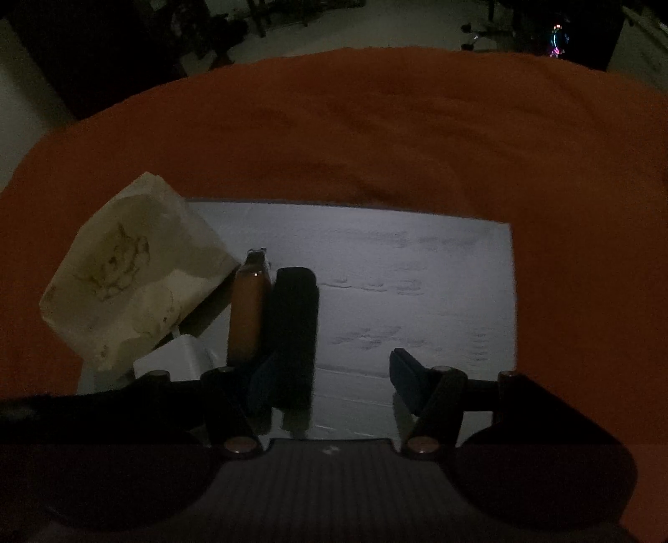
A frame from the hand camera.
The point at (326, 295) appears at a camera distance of 21 centimeters.
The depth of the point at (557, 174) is 27 centimeters.
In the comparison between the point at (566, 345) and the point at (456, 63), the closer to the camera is the point at (566, 345).
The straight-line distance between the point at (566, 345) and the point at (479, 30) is 181 centimeters.
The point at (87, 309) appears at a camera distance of 18 centimeters.
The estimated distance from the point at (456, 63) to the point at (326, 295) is 42 centimeters.
